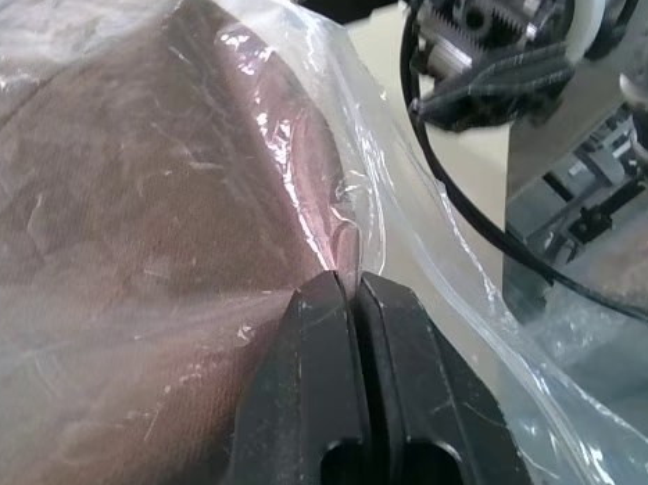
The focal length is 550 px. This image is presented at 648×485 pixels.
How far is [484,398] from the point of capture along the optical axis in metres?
0.067

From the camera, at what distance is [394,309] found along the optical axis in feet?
0.264

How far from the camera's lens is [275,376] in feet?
0.222

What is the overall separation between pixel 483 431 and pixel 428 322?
0.018 m

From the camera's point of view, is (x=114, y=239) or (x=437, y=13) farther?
(x=437, y=13)

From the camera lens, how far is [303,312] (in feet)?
0.258

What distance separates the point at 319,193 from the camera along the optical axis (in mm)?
114

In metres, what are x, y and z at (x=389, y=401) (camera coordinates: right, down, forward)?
(0.008, 0.019, 0.065)

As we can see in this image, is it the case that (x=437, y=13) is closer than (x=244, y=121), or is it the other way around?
(x=244, y=121)

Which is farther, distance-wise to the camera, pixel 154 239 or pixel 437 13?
pixel 437 13

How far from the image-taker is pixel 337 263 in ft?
0.336

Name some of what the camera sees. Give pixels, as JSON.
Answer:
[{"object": "cap", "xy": [67, 291]}]

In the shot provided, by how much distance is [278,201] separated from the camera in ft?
0.395

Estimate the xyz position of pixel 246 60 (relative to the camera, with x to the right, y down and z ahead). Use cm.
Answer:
(-2.0, -4.6, 13.8)

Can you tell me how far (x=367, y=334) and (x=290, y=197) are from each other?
4.9 cm

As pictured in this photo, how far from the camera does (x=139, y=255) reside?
111 mm
